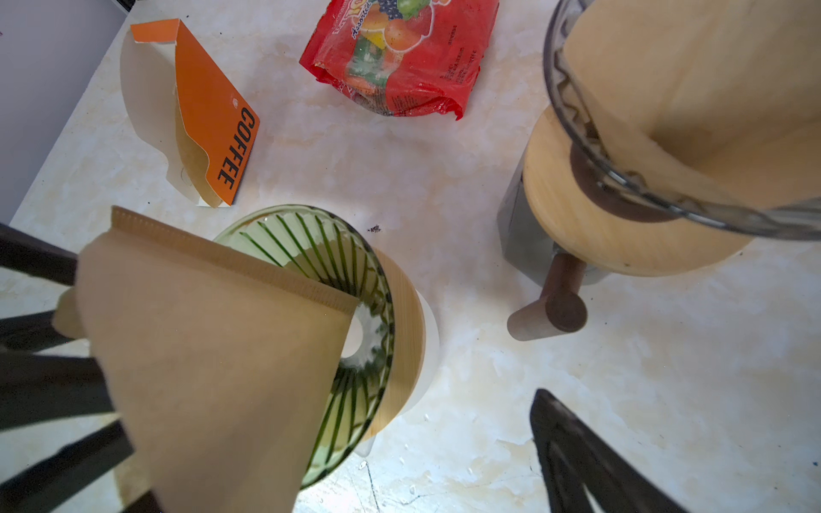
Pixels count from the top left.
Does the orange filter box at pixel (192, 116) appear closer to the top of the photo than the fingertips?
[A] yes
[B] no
A
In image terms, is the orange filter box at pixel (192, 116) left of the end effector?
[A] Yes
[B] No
A
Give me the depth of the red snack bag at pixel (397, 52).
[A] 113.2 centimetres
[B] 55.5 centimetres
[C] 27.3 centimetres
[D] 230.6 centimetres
C
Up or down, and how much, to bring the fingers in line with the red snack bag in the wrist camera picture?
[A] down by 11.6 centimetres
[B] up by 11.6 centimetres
B
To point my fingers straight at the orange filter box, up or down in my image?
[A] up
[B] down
A
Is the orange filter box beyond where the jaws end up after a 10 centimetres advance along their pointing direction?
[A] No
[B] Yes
B
